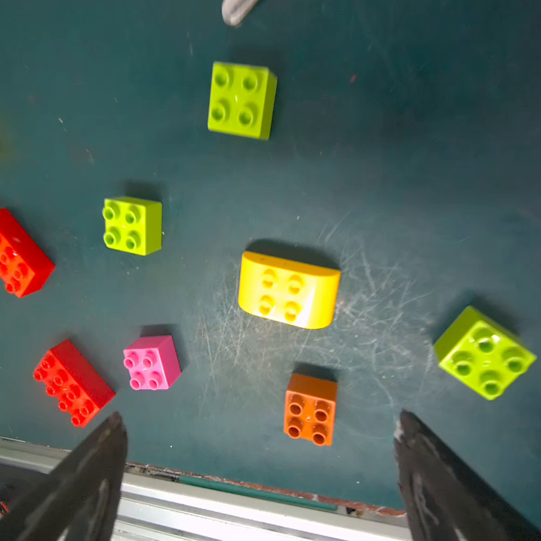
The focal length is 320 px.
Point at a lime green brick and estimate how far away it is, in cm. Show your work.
Pixel: (481, 352)
Opposite edges: (463, 382), (502, 327)
Apparent size = sqrt((502 - 463)^2 + (382 - 327)^2) = 67 px
Physical size: about 3.3 cm
Distance = focal length * physical size / apparent size = 320 * 3.3 / 67 = 15.8 cm
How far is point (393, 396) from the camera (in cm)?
20.0
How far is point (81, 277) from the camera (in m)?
0.256
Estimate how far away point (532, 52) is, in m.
0.144
